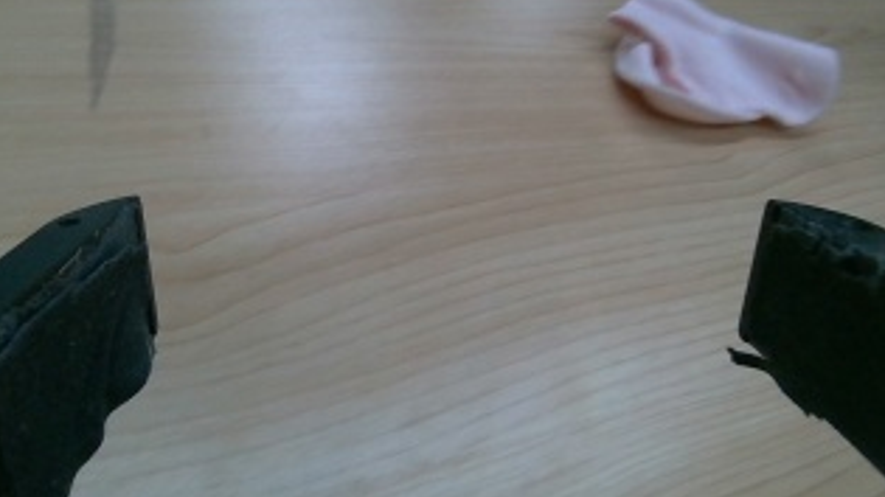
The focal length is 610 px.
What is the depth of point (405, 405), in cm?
15.0
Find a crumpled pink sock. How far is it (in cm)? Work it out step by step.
Position in the image: (723, 65)
Edge pixels: (615, 26), (823, 111)
Span in pixels = √((823 - 615)² + (111 - 26)²) = 225 px
Real span ≈ 9.7 cm
Distance from the camera = focal length × real span / span in pixels = 610 × 9.7 / 225 = 26.3 cm
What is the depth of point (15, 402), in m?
0.060
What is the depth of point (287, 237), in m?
0.180
